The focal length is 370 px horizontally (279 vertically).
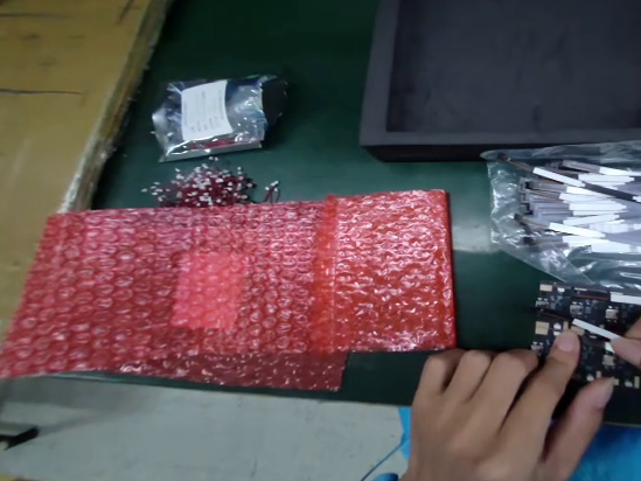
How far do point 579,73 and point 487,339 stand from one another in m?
0.26

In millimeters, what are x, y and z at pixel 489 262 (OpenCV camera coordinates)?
(112, 23, 238)

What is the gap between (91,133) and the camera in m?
0.40

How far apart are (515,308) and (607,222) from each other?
100 millimetres

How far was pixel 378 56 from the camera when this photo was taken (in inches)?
9.84

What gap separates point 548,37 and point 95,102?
15.60 inches

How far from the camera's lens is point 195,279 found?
341 millimetres

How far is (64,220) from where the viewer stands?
354mm

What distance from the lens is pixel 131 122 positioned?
0.41m

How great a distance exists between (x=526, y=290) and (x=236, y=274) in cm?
21.2

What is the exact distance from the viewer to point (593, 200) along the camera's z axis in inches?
7.80

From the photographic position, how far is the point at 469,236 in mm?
246

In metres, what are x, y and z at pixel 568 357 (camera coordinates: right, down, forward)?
(0.143, 0.097, 0.198)

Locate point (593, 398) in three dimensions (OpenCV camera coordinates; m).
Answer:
(0.141, 0.116, 0.175)

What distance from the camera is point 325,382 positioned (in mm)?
286

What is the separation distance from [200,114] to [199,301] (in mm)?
197

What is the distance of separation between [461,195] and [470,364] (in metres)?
0.14

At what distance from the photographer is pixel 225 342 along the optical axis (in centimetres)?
32.7
